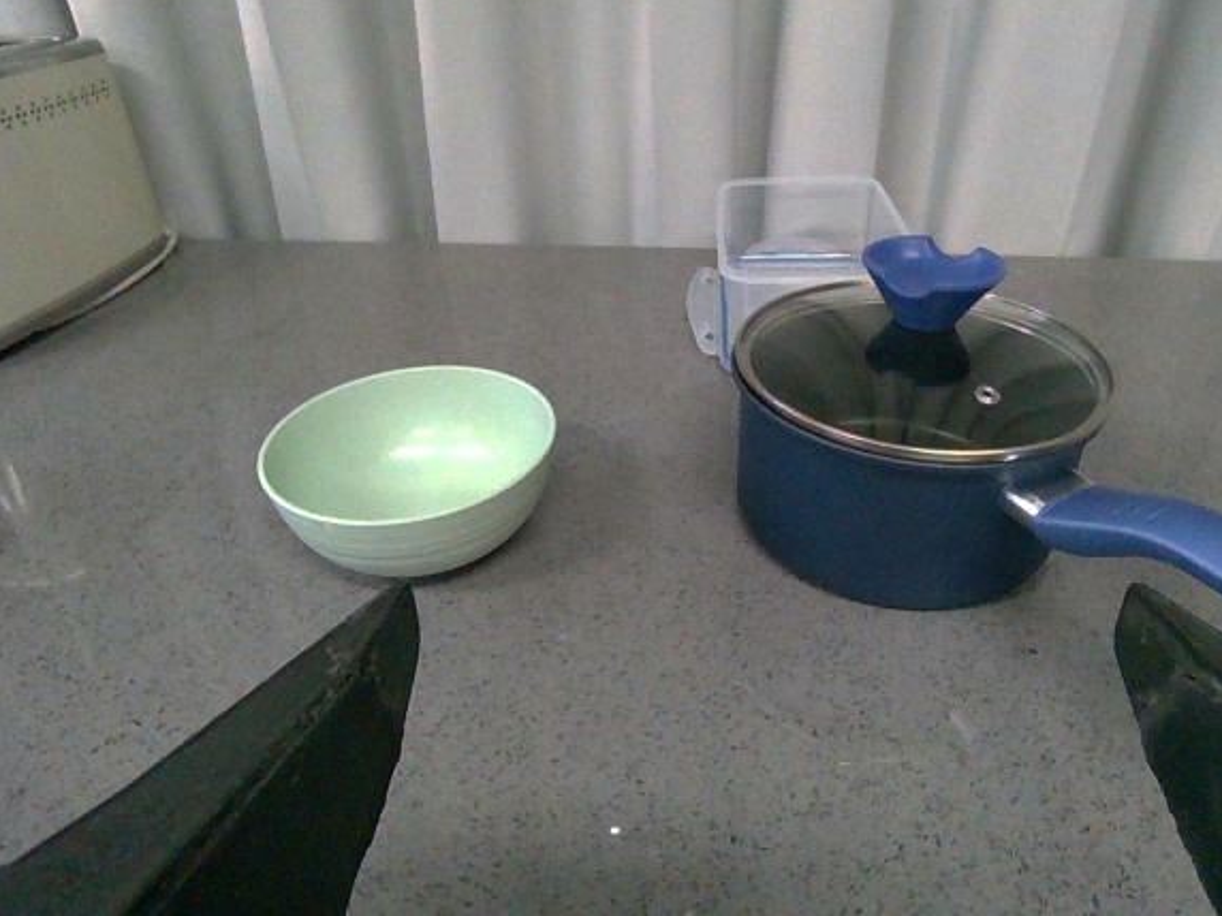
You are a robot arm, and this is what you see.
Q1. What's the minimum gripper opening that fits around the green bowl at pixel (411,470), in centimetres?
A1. 12.5 cm, roughly.

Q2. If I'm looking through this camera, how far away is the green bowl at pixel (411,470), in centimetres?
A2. 45.2 cm, roughly.

